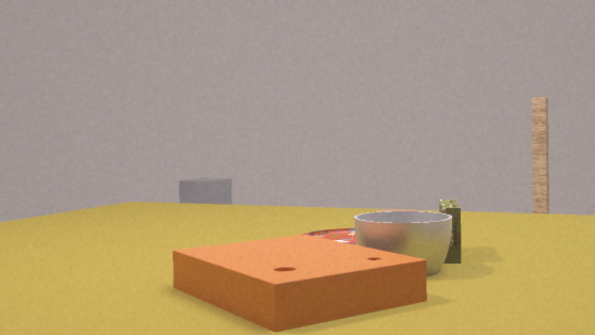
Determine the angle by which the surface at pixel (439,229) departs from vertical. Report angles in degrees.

4°

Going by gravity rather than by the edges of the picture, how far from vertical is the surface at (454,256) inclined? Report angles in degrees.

0°

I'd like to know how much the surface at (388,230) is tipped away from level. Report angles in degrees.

87°

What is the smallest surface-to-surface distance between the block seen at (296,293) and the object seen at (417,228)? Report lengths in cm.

2.1 cm

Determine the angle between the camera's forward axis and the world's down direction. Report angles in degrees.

87°

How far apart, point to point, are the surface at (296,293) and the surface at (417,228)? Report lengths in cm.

20.2 cm

